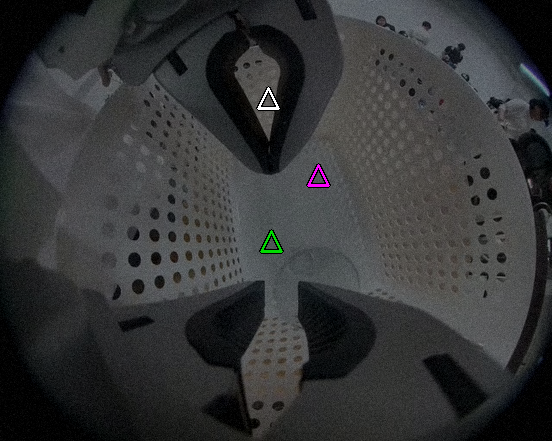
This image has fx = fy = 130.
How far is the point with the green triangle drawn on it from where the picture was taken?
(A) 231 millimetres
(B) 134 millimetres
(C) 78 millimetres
A
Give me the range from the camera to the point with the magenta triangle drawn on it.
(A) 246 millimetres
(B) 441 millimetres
A
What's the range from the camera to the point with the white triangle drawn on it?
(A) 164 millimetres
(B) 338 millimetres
A
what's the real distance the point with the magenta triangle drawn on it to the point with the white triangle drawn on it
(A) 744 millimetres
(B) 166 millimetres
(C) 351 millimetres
B
